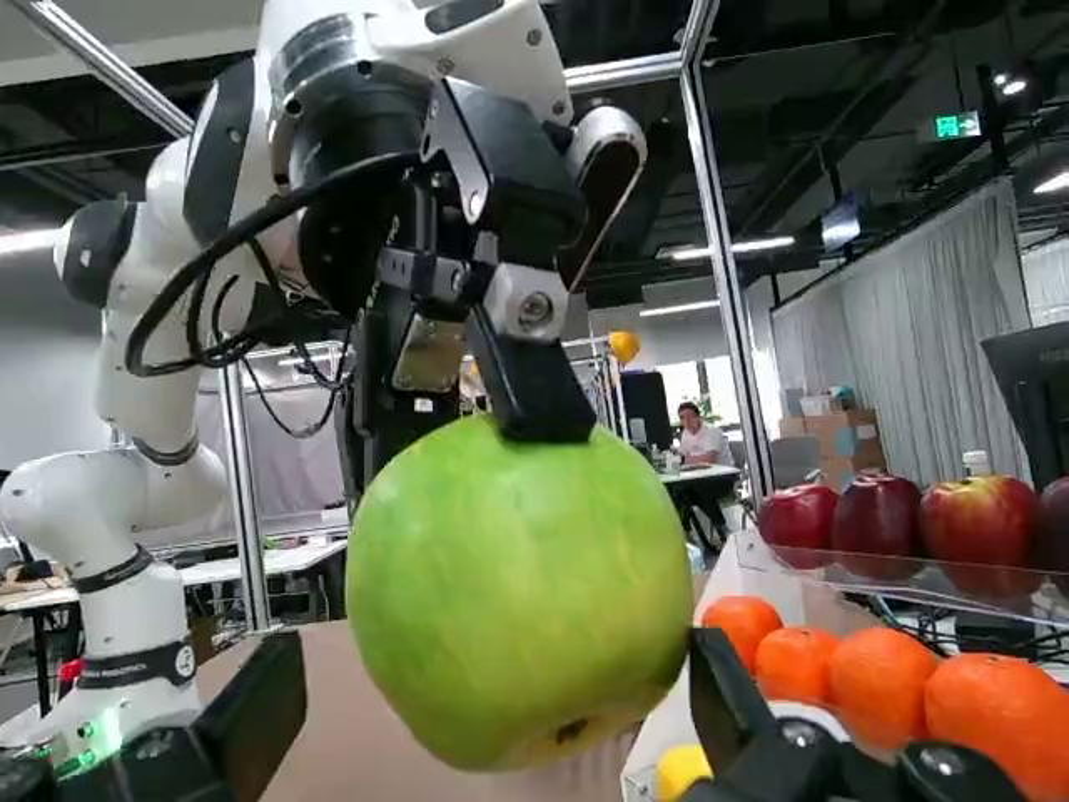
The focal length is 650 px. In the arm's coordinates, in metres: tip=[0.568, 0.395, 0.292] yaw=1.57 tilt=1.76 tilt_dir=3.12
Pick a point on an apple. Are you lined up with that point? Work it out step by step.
Apple: pixel (520, 592)
Going straight down, the gripper lands at: (501, 630)
Gap right in the image ≈ 0.008 m
Gap up in the image ≈ -0.037 m, ignoring height (the point only appears above the landing spot because of the viewpoint)
Image right, in the arm's axes = (cos(yaw), sin(yaw)) = (cos(1.57), sin(1.57)) = (0.001, 1.000)
Image up, in the arm's axes = (-sin(yaw), cos(yaw)) = (-1.000, 0.001)
Move = gap right × image right + gap up × image up = 0.008 × (0.001, 1.000) + (-0.037) × (-1.000, 0.001) = (0.037, 0.008) m
Target = tip + move = (0.568, 0.395) + (0.037, 0.008) = (0.605, 0.403) m
Length of the move = √(0.037² + 0.008²) = 0.038 m
Lined up (within 0.02 m)? 0.038 ≥ 0.02, so no
